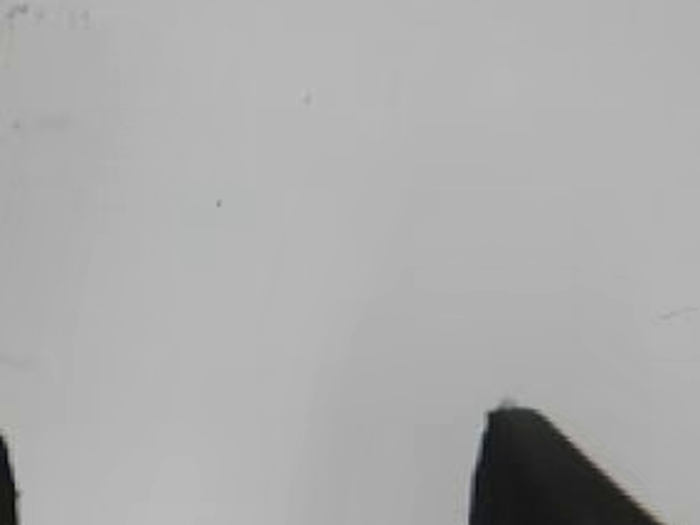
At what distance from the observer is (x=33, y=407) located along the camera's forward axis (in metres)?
0.356

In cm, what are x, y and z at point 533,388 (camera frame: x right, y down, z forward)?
(5.5, 3.8, 37.1)

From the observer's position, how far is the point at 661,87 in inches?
17.42

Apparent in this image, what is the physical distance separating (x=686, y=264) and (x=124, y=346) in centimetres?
18.2

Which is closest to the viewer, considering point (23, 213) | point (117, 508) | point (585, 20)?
point (117, 508)

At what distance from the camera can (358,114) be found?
0.428m

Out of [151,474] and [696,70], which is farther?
[696,70]

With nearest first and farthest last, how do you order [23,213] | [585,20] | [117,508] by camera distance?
[117,508]
[23,213]
[585,20]

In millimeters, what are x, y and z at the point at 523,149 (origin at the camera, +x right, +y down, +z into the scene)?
(60, -39, 424)

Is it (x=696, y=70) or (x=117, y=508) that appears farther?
(x=696, y=70)

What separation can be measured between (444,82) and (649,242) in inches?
3.65

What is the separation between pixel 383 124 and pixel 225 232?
0.072 metres

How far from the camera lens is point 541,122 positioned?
1.412 ft

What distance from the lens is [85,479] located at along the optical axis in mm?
345

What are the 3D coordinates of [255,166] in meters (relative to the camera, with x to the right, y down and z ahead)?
(-0.032, -0.033, 0.412)

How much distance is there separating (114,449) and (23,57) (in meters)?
0.162

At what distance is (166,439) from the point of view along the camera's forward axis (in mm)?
353

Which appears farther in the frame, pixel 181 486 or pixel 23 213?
pixel 23 213

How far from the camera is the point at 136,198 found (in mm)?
401

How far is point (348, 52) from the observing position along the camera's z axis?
44.4 cm

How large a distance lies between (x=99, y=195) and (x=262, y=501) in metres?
0.122

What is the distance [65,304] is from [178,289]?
0.036m

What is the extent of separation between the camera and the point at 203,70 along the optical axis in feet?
1.427
